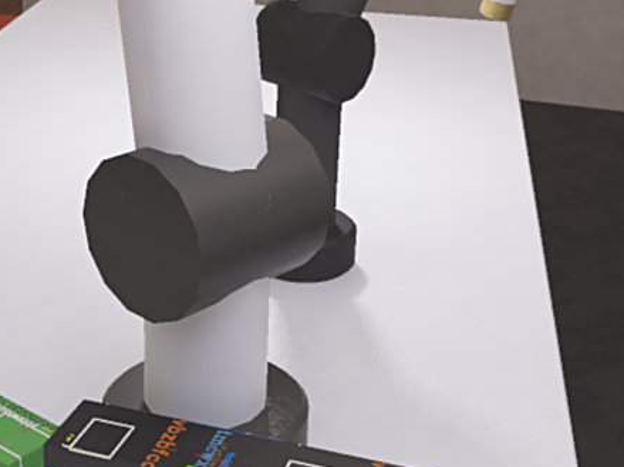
**which of pixel <448, 314> and pixel <302, 233> does the camera see from farther away
a) pixel <448, 314> b) pixel <302, 233>**
a

**If you measured straight from pixel <302, 233> to pixel <448, 314> with a ruler, what would you get?
a) 37.7 cm b) 26.6 cm**
b

**Pixel <280, 351> or pixel <229, 40>: which one is farther away from the camera?
a) pixel <229, 40> b) pixel <280, 351>**
b

**How far does pixel <154, 129> lie from the point of view of this shot?
a) 16.6 cm b) 62.1 cm c) 32.1 cm d) 8.6 cm**
b

**I'm wondering how far pixel <353, 200> is from pixel <154, 129>.
a) 23.7 cm b) 47.8 cm**
b

**Estimate depth: pixel <353, 200>.
a) 180.5 cm b) 108.3 cm c) 65.1 cm d) 300.5 cm**
b

**how far away is pixel <303, 442> from the camera in this shot
a) 39.3 cm b) 21.9 cm c) 70.4 cm d) 126.2 cm**
c

